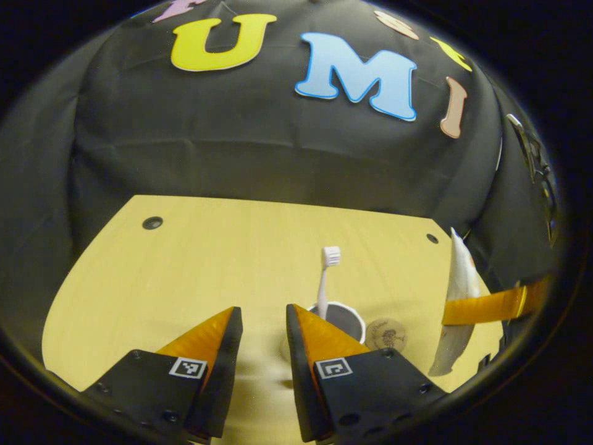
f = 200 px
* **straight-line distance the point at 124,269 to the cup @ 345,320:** 15.8 inches
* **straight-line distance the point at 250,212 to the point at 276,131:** 11.2 inches
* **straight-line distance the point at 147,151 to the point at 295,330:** 29.5 inches
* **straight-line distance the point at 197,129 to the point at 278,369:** 27.6 inches
